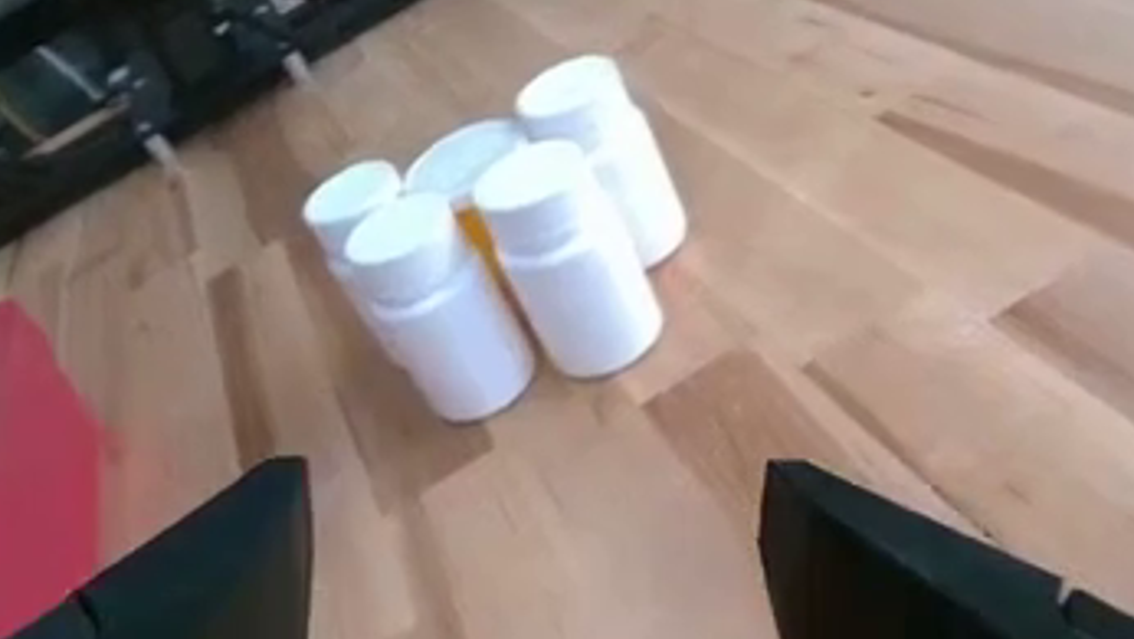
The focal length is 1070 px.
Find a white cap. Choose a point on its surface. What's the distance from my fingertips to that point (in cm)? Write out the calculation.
Where the fingertips would meet: pixel (557, 499), depth ≈ 10.9 cm
White cap: pixel (408, 247), depth ≈ 32.5 cm
Ahead = object depth − fingertip depth = 32.5 − 10.9 = 21.6 cm
Right of the fingertips ≈ -2.4 cm
Down from the fingertips ≈ -4.0 cm
Total distance = √(ahead² + right² + down²) = √(21.6² + (-2.4)² + (-4.0)²) = 22.1 cm
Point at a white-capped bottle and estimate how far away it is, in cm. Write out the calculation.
Location: (568, 253)
Edges: (515, 152), (622, 366)
Size in the image = √((622 − 515)² + (366 − 152)²) = 239 px
Physical size ≈ 7.6 cm
Distance = focal length × physical size / size in the image = 1070 × 7.6 / 239 = 34.0 cm
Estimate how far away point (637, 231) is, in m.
0.367
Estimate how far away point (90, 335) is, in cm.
55.7
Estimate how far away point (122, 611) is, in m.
0.073
